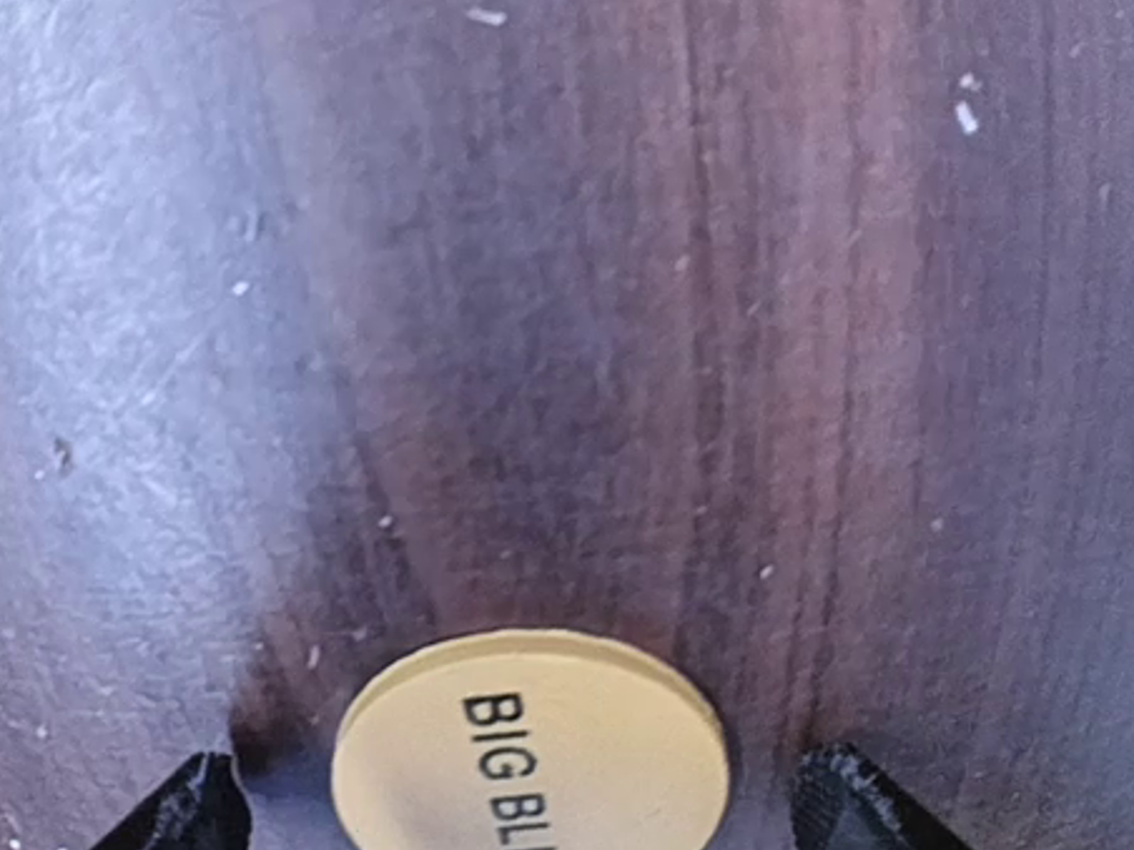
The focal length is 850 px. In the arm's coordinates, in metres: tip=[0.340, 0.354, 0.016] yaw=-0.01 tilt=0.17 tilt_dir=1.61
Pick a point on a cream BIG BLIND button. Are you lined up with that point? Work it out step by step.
Cream BIG BLIND button: pixel (523, 771)
Spot straight below the gripper: (523, 800)
Error right in the image ≈ 0.000 m
Error up in the image ≈ 0.006 m
Image right, in the arm's axes = (cos(yaw), sin(yaw)) = (cos(-0.01), sin(-0.01)) = (1.000, -0.010)
Image up, in the arm's axes = (-sin(yaw), cos(yaw)) = (0.010, 1.000)
Move = error right * image right + error up * image up = 0.000 * (1.000, -0.010) + 0.006 * (0.010, 1.000) = (0.000, 0.006) m
Goal = tip + move = (0.340, 0.354) + (0.000, 0.006) = (0.340, 0.360) m
Distance to move = sqrt(0.000^2 + 0.006^2) = 0.006 m
Lined up (within 0.02 m)? 0.006 < 0.02, so yes
